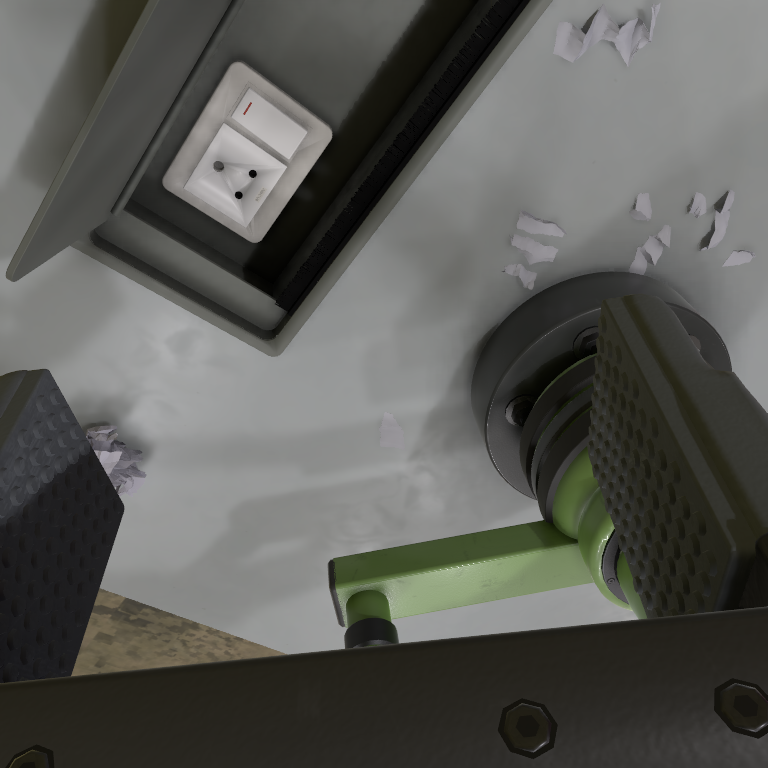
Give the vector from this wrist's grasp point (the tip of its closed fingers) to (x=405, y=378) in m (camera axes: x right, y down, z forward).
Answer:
(0.024, -0.010, 0.378)

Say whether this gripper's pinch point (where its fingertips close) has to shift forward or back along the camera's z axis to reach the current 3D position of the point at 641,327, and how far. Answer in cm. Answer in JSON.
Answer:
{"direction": "back", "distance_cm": 2.3}

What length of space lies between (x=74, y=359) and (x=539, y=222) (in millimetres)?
322

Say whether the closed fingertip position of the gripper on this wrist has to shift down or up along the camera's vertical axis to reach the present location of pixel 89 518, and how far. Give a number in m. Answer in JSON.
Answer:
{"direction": "down", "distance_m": 0.019}

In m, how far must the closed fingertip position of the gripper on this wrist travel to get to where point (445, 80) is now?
0.33

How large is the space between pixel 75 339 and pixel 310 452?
0.605ft

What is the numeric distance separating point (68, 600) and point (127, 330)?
370 mm

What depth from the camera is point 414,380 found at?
1.675 ft

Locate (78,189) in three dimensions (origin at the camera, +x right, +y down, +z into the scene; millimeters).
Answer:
(-140, -89, 321)

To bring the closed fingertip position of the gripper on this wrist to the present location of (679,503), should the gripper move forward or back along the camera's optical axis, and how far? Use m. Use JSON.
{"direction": "back", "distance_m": 0.042}

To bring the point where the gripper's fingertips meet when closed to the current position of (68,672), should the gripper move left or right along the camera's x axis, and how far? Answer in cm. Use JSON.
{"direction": "left", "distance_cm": 4.4}

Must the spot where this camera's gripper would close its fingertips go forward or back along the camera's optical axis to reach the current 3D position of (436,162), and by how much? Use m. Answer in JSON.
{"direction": "forward", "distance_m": 0.293}

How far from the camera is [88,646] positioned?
1745mm

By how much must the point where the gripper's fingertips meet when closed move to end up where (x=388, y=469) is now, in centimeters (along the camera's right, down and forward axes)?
(1.2, 6.2, 42.4)

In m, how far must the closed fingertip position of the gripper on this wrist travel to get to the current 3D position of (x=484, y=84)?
0.33

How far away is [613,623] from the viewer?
65mm

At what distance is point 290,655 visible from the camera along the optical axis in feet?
0.22

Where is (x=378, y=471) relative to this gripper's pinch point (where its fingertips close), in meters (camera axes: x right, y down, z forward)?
(0.004, 0.064, 0.423)

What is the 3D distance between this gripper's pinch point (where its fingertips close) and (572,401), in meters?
0.31

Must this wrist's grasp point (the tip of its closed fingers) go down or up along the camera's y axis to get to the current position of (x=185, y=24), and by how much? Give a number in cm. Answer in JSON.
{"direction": "up", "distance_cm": 16.6}
